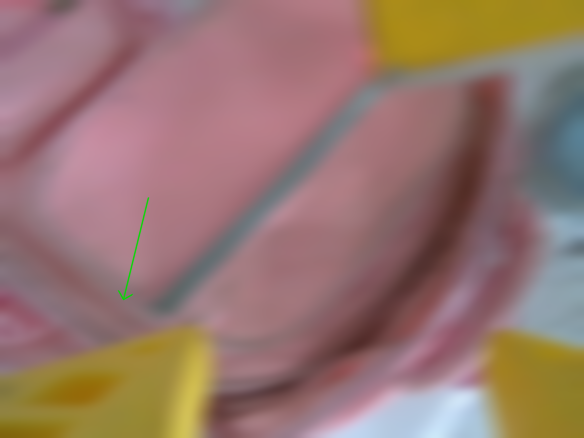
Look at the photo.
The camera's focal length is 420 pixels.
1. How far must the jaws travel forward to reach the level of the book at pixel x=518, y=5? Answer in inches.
around 2.6 inches
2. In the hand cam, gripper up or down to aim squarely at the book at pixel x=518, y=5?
up
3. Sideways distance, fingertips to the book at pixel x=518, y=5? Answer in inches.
right by 1.9 inches
